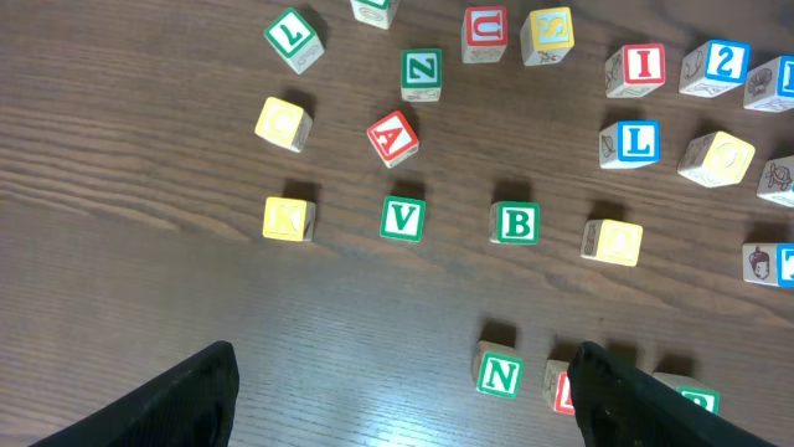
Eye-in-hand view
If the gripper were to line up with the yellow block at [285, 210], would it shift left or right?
left
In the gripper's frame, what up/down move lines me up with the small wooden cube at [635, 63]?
49 mm up
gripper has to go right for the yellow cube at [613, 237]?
yep
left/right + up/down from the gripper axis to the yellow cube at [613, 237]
154 mm right and 64 mm down
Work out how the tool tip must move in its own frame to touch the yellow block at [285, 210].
83 mm left, 49 mm down and 200 mm forward
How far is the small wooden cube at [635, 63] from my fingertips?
302 mm
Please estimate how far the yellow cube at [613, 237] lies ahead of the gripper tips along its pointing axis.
185 mm
